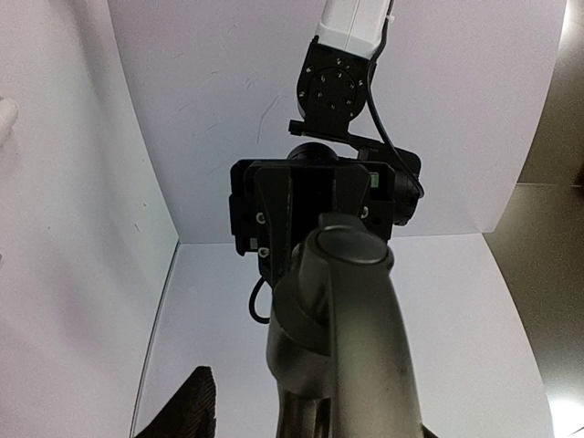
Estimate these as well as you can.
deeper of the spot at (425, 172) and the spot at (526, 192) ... spot at (526, 192)
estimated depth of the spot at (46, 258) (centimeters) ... 33.4
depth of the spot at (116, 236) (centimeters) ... 52.7
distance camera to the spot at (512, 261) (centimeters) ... 79.4
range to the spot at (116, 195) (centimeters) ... 53.2
